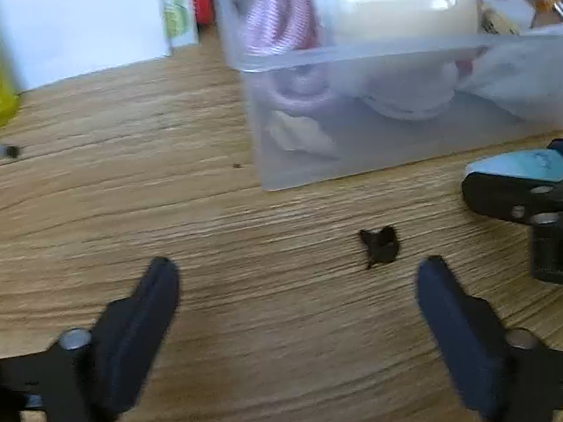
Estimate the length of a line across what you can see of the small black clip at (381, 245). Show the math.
True size ≈ 1.6 cm
Edges: (363, 250), (400, 240)
Apparent size = sqrt((400 - 363)^2 + (250 - 240)^2) = 38 px
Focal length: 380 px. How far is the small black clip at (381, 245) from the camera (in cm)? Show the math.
Distance = focal length * true size / apparent size = 380 * 1.6 / 38 = 16.0 cm
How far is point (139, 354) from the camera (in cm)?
7.6
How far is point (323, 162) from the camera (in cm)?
17.2
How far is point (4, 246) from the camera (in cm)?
14.8
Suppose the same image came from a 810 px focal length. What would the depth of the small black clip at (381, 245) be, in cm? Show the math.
Distance = focal length * true size / apparent size = 810 * 1.6 / 38 = 34.1 cm
